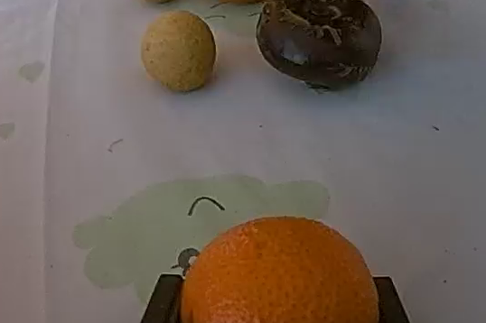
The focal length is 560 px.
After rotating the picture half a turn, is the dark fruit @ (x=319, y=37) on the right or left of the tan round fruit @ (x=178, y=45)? Left
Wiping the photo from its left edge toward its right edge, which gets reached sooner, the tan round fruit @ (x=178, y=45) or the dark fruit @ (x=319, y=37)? The tan round fruit
